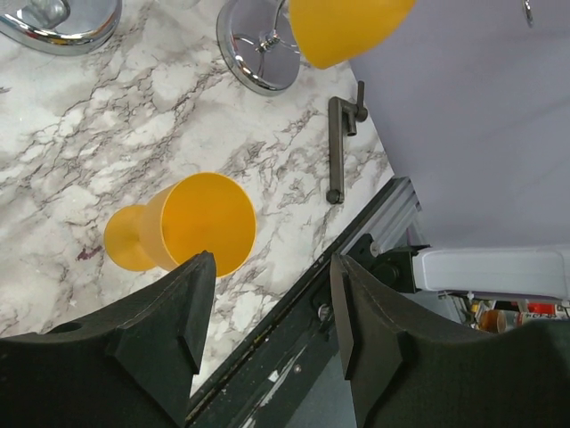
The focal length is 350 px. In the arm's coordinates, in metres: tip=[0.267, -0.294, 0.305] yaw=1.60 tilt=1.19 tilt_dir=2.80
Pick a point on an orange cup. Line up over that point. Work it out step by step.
Orange cup: pixel (202, 213)
Spot straight below the gripper: (96, 273)
Offset right in the image ≈ 0.060 m
Offset up in the image ≈ 0.054 m
Image right, in the arm's axes = (cos(yaw), sin(yaw)) = (cos(1.60), sin(1.60)) = (-0.029, 1.000)
Image up, in the arm's axes = (-sin(yaw), cos(yaw)) = (-1.000, -0.029)
Move = offset right × image right + offset up × image up = 0.060 × (-0.029, 1.000) + 0.054 × (-1.000, -0.029) = (-0.056, 0.058) m
Goal = tip + move = (0.267, -0.294) + (-0.056, 0.058) = (0.211, -0.236) m
Distance to move = √((-0.056)² + 0.058²) = 0.081 m
Already lined up (within 0.02 m)? 0.081 ≥ 0.02, so no
